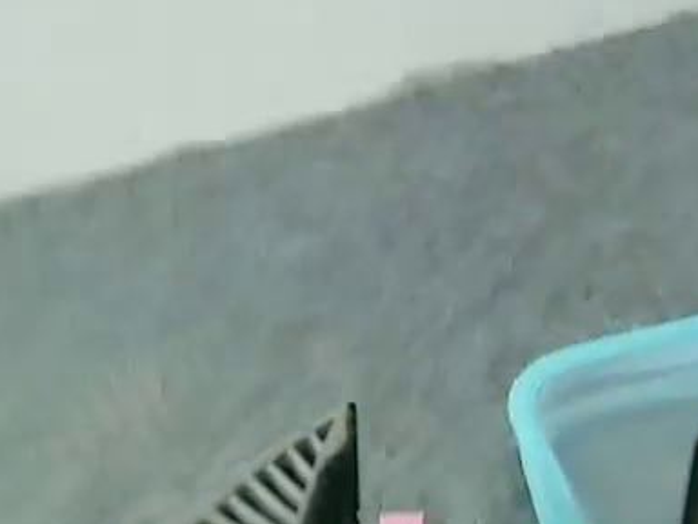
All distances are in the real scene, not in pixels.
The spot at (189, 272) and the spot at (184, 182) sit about 8.2 cm from each other.
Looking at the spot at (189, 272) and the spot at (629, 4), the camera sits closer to the spot at (189, 272).
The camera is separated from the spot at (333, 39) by 50.4 cm.
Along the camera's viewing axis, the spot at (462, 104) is 46.8 cm out.
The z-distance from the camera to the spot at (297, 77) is 52.4 cm.
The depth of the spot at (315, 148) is 47.5 cm.
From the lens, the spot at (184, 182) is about 48.4 cm away.
